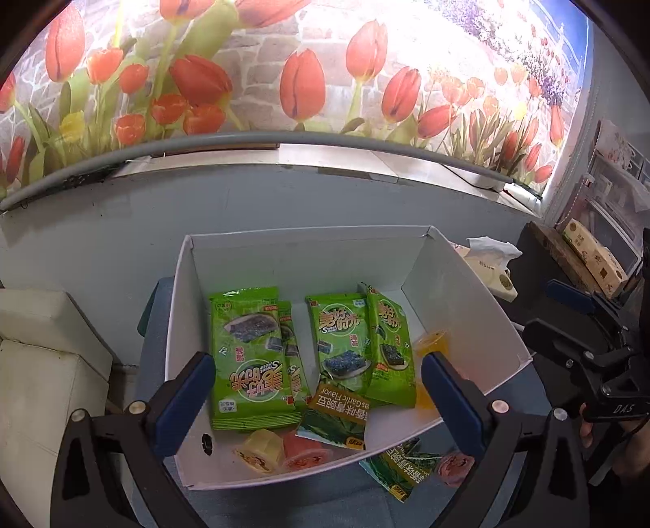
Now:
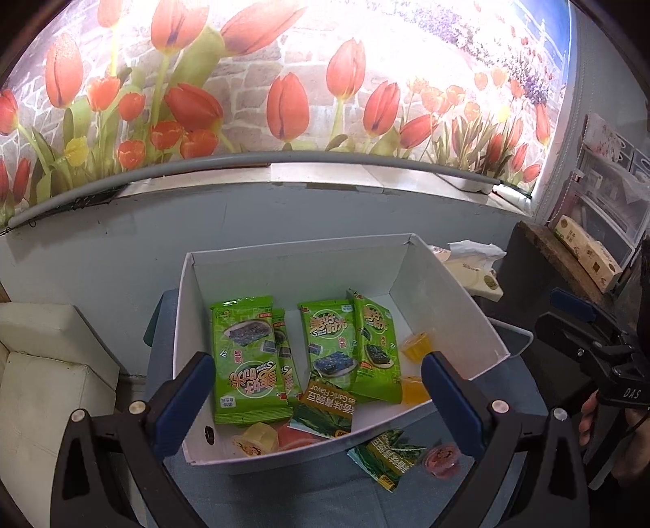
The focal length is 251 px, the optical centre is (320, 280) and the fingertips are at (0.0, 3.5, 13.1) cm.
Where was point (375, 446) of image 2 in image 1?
[389, 455]
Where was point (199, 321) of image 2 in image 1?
[196, 312]
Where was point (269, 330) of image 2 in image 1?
[274, 325]
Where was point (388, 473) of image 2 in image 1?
[402, 483]
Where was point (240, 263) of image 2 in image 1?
[244, 249]
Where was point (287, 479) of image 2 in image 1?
[293, 491]
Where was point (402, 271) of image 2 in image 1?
[417, 265]
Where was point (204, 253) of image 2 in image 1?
[204, 237]
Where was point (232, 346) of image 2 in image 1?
[233, 342]
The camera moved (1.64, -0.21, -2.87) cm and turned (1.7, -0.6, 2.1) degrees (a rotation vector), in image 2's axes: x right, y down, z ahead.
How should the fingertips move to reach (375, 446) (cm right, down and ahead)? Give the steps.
Same point in image 1: (389, 455)
Lens distortion: too large to triangulate
Depth ≈ 20.4 cm
Right of the camera ≈ 5.3 cm
Down from the camera ≈ 16.4 cm
From the fingertips = (right, down, depth) - fingertips = (5.3, 16.4, 20.4) - (0.0, 3.5, 13.1) = (5.3, 12.9, 7.3) cm
If I closed now, would that point be between the fingertips? no
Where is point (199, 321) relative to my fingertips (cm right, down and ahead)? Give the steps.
Same point in image 1: (196, 312)
Lens distortion: small
Without the rotation = (196, 312) rotated by (-1.7, 0.6, -2.1) degrees = (200, 324)
Shift in y = 324 - 321 = 3 px, too small to triangulate
Depth ≈ 25.0 cm
Right of the camera ≈ -13.4 cm
Down from the camera ≈ 4.5 cm
From the fingertips = (right, down, depth) - fingertips = (-13.4, 4.5, 25.0) - (0.0, 3.5, 13.1) = (-13.4, 1.0, 11.9) cm
If I closed now, would that point be between the fingertips? no
